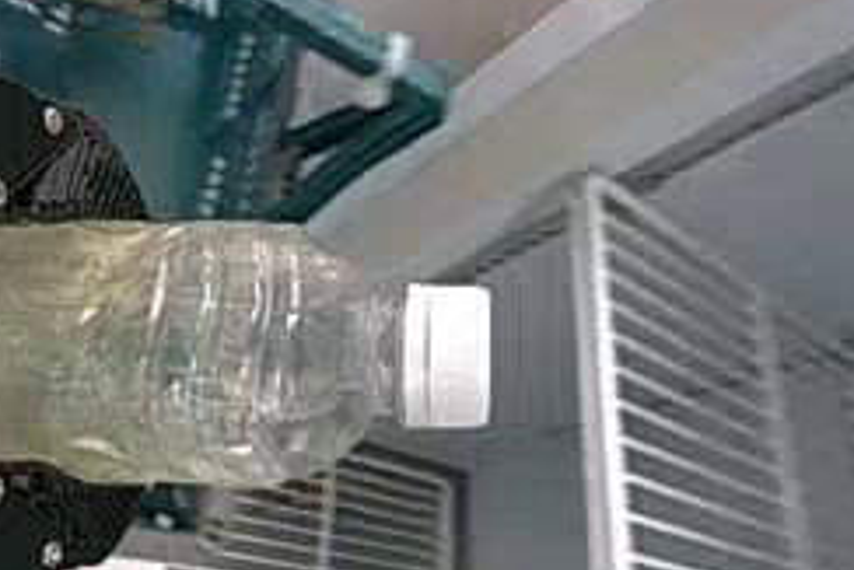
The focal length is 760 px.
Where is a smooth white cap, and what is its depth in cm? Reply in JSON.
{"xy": [446, 312], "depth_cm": 14.9}
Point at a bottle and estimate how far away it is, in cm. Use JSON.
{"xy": [134, 351], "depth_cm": 13.7}
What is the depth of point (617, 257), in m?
0.388
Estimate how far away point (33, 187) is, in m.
0.145
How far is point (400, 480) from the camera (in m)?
0.842
